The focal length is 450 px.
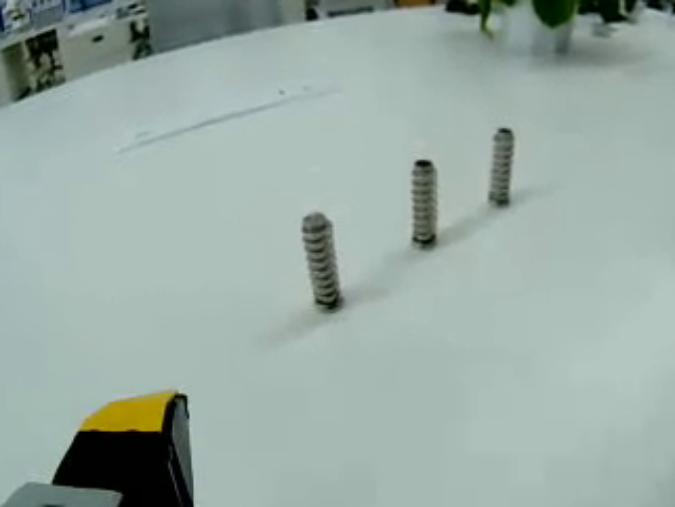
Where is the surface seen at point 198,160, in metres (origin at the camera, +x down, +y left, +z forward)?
(-0.089, 0.144, 0.433)

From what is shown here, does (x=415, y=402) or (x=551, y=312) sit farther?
(x=551, y=312)

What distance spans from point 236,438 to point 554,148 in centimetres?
36.7

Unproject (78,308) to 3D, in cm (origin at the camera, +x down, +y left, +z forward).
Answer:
(4.4, 18.3, 27.4)

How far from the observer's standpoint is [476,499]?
0.156 metres

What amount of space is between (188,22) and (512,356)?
140.8 cm

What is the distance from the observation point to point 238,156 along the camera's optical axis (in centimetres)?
43.0

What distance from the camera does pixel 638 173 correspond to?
329 millimetres

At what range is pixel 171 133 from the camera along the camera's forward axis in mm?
504

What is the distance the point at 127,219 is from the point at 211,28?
1.153m

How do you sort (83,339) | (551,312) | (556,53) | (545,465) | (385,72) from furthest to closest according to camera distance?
(556,53)
(385,72)
(83,339)
(551,312)
(545,465)

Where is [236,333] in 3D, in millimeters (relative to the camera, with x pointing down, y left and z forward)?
(46, 58, 248)

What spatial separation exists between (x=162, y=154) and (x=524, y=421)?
0.432 metres

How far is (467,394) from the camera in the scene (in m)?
0.197

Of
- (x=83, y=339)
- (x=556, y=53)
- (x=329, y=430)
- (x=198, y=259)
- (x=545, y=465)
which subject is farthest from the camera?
(x=556, y=53)

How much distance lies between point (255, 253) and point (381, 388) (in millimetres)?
139

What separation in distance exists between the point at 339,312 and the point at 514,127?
11.84 inches

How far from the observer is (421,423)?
0.622 feet

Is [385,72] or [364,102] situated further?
[385,72]

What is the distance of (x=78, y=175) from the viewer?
444 millimetres

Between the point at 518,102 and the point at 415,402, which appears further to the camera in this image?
the point at 518,102

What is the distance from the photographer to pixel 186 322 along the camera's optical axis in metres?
0.258

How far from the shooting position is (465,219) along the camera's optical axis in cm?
30.8
